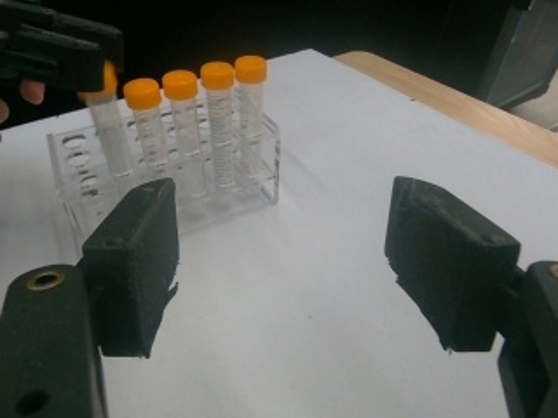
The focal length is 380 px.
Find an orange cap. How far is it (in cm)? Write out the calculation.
Location: (142, 91)
Endpoints: (124, 94), (159, 94)
Apparent size = 159 - 124 = 35 px
Physical size: about 2.0 cm
Depth = focal length * physical size / apparent size = 380 * 2.0 / 35 = 21.7 cm
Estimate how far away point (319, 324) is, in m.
0.238
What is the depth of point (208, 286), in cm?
26.1
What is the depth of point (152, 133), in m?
0.240
